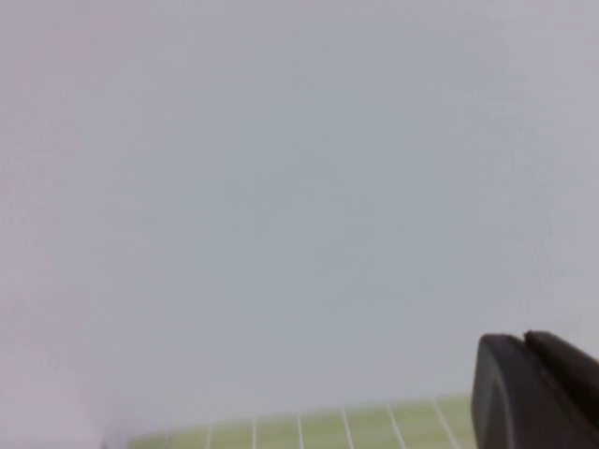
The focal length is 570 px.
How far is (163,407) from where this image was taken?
57.3 centimetres

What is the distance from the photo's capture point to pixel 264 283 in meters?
0.53

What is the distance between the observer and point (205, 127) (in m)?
0.46

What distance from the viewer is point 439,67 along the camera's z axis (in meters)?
0.46

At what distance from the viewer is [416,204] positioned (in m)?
0.51

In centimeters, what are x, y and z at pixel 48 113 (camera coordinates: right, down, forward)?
(-19.5, -9.3, 45.1)

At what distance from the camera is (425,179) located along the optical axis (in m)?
0.50

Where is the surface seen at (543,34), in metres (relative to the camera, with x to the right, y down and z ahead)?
(0.197, -0.157, 0.454)

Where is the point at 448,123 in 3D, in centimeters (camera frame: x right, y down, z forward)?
(13.0, -9.2, 48.1)

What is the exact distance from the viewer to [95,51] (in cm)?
43.5

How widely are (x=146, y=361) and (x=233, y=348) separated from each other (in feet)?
0.28

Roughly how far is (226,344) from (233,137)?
20.6 centimetres

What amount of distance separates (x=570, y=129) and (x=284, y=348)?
12.83 inches

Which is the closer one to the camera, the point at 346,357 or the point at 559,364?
the point at 559,364

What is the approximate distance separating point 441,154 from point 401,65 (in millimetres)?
86

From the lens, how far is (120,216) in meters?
0.49

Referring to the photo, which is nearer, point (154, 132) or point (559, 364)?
point (559, 364)

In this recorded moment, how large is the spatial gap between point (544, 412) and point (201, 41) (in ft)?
1.34

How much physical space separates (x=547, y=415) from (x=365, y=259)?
1.457 ft

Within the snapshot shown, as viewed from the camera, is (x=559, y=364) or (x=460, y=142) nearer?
(x=559, y=364)

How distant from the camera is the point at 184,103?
0.46 metres
